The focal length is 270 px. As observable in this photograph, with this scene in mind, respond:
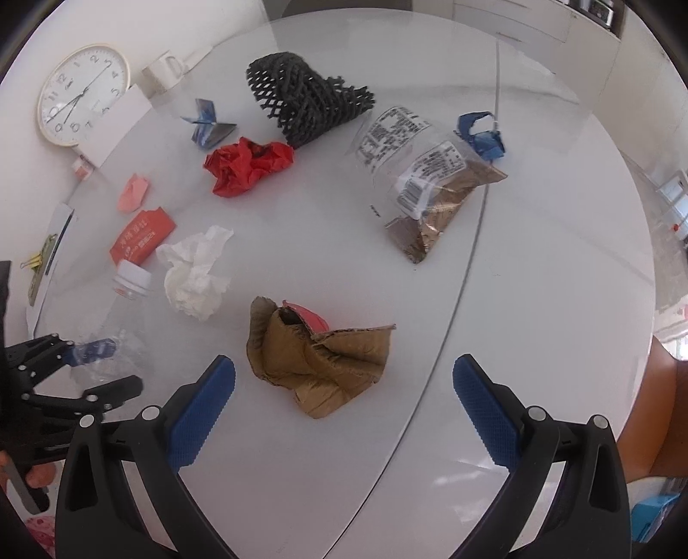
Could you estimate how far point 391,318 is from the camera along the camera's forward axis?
16.7cm

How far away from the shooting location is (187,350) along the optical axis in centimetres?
17.8

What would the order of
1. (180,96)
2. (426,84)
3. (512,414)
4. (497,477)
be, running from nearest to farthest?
(512,414), (497,477), (426,84), (180,96)

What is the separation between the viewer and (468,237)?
178 mm

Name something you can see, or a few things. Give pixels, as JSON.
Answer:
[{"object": "clear bag", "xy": [426, 181]}, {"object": "wall clock", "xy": [82, 95]}]

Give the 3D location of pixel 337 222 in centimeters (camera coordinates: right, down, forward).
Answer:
(-0.4, -4.6, 19.6)

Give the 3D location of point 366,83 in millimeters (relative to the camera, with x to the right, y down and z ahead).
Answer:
(29, -254, 265)

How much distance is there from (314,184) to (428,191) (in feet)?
0.32

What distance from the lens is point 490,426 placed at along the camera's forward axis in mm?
72

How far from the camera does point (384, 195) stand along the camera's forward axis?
0.557ft

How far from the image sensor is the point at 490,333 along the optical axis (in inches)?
6.04

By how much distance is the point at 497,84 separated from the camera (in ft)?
0.81

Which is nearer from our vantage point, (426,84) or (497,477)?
(497,477)

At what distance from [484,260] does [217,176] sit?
231 mm

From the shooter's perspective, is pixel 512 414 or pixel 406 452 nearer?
pixel 512 414

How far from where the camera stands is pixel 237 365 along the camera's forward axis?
16.9 cm

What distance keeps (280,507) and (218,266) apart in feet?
0.63

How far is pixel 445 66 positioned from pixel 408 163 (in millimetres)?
289
